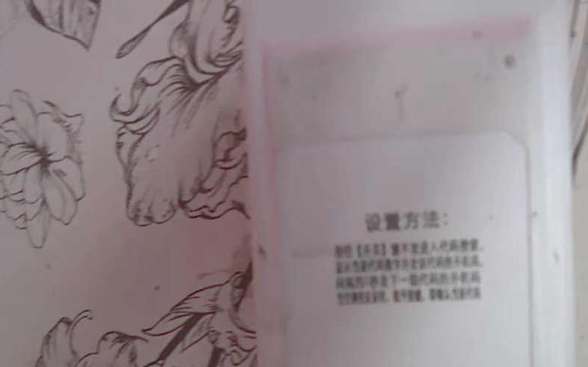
Q1. Depth to the spot at <454, 140>, please. Report lengths in metres. Return JSON.
A1. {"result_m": 0.077}

Q2. Depth to the spot at <444, 207>, please. Report lengths in metres. Return JSON.
A2. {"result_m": 0.077}

Q3. Depth to the spot at <525, 308>, please. Report lengths in metres. Return JSON.
A3. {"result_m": 0.071}

Q4. Depth to the spot at <109, 103>, please. Report lengths in metres. Return JSON.
A4. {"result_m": 0.233}

Q5. Depth to the spot at <247, 353>, please. Report lengths in metres. Return JSON.
A5. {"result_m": 0.183}

